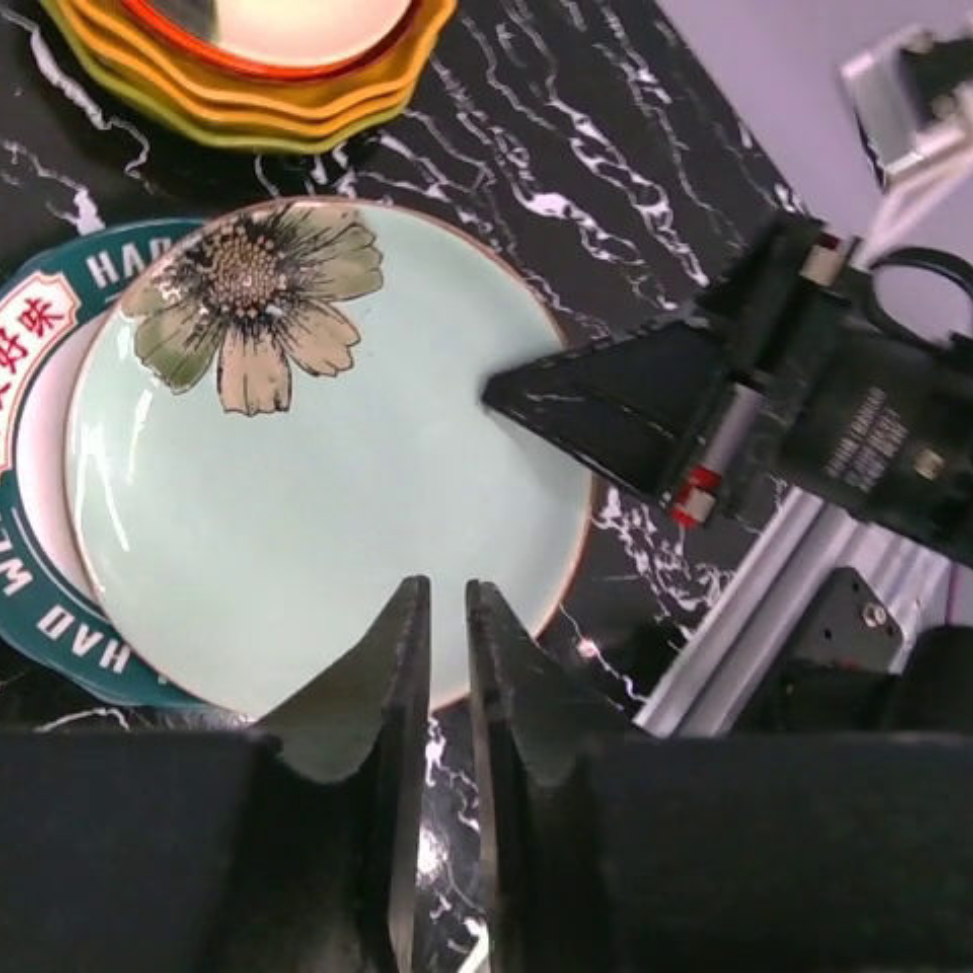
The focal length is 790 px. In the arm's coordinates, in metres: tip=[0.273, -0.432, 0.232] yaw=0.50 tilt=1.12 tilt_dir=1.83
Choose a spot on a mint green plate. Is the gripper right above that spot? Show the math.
Mint green plate: pixel (284, 446)
Going straight down, the gripper lands at: (258, 621)
Error right in the image ≈ 0.003 m
Error up in the image ≈ 0.066 m
Image right, in the arm's axes = (cos(yaw), sin(yaw)) = (cos(0.50), sin(0.50)) = (0.878, 0.479)
Image up, in the arm's axes = (-sin(yaw), cos(yaw)) = (-0.479, 0.878)
Move = error right × image right + error up × image up = 0.003 × (0.878, 0.479) + 0.066 × (-0.479, 0.878) = (-0.029, 0.059) m
New position = tip + move = (0.273, -0.432) + (-0.029, 0.059) = (0.244, -0.373) m
Distance to move = √((-0.029)² + 0.059²) = 0.066 m
Lined up (within 0.02 m)? 0.066 ≥ 0.02, so no
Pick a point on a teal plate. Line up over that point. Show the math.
Teal plate: pixel (13, 363)
Going straight down, the gripper lands at: (258, 621)
Error right in the image ≈ -0.094 m
Error up in the image ≈ 0.093 m
Image right, in the arm's axes = (cos(yaw), sin(yaw)) = (cos(0.50), sin(0.50)) = (0.878, 0.479)
Image up, in the arm's axes = (-sin(yaw), cos(yaw)) = (-0.479, 0.878)
Move = error right × image right + error up × image up = -0.094 × (0.878, 0.479) + 0.093 × (-0.479, 0.878) = (-0.127, 0.037) m
New position = tip + move = (0.273, -0.432) + (-0.127, 0.037) = (0.146, -0.395) m
Distance to move = √((-0.127)² + 0.037²) = 0.132 m
Lined up before the move (within 0.02 m)? 0.132 ≥ 0.02, so no
